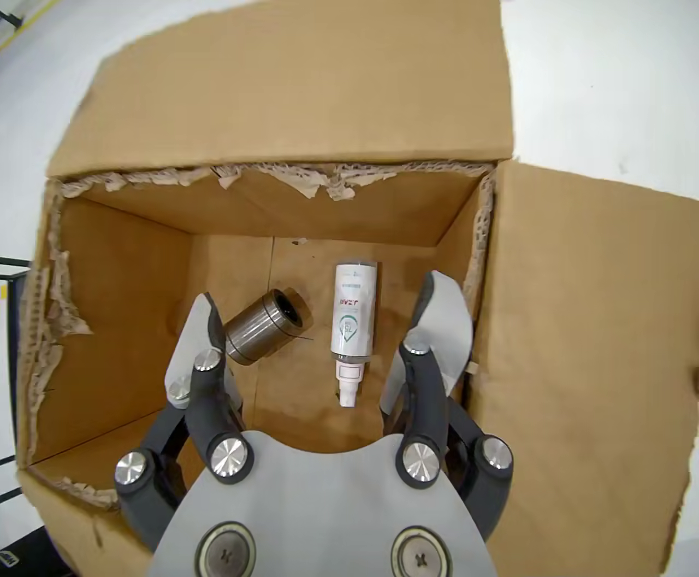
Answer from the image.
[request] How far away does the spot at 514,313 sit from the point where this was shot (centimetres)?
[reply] It's 10.3 centimetres away.
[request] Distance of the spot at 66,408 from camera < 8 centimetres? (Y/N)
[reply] N
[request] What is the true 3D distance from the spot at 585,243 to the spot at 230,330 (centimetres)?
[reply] Estimated: 26.7 centimetres.
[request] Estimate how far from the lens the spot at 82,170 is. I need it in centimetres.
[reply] That's 17.3 centimetres.
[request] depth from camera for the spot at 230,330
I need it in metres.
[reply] It's about 0.259 metres away.
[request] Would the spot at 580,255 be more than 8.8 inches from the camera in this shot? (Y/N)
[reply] N
